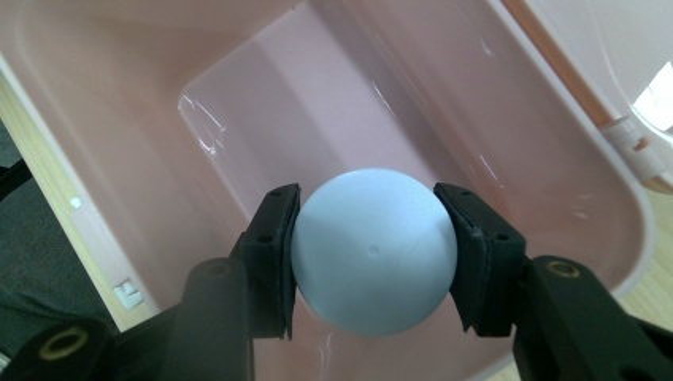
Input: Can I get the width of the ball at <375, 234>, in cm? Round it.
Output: approximately 4 cm
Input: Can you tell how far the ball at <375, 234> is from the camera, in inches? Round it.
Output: approximately 3 in
